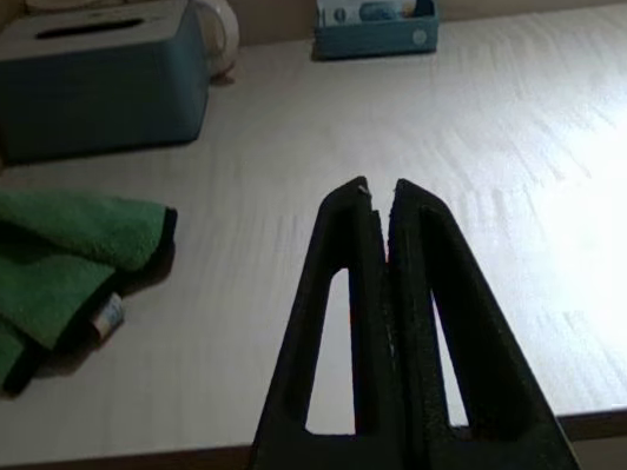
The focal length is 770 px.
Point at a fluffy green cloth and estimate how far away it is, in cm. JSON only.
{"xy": [19, 258], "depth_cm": 42.1}
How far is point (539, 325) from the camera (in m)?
0.40
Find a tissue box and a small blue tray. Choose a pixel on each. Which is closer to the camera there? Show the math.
Tissue box: pixel (92, 75), depth ~ 57.6 cm
Small blue tray: pixel (401, 34), depth ~ 71.1 cm
Compare the depths: 57.6 < 71.1
Answer: tissue box
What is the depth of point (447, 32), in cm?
75.8
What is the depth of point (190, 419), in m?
0.37
